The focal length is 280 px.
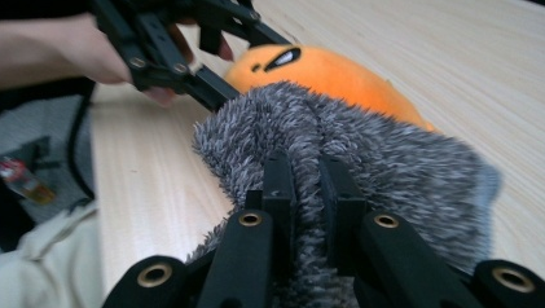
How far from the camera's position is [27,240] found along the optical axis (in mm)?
295

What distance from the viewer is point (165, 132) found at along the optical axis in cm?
27.3

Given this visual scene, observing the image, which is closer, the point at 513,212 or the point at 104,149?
the point at 513,212

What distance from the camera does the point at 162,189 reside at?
0.750 ft

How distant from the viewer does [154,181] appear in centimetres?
23.5

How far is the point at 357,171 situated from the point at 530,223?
0.560ft

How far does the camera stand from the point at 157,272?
0.191ft

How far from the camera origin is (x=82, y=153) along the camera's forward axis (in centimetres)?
121.5

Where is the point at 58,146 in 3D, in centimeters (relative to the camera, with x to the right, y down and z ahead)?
(-94.5, -3.1, 123.6)

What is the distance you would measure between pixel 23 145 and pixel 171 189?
4.710 feet

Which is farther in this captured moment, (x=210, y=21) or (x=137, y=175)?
(x=137, y=175)

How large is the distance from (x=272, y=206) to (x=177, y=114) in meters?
0.244

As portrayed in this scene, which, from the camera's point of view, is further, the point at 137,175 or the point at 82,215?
the point at 82,215

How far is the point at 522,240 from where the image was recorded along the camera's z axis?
0.182 meters

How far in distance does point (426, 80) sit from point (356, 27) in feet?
0.460

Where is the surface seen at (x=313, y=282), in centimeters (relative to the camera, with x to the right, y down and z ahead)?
(1.2, 3.6, 7.9)

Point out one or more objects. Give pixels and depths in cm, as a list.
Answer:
- grey sock (394, 150): 11.0 cm
- orange toy (329, 73): 15.1 cm

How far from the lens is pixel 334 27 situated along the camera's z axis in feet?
1.290
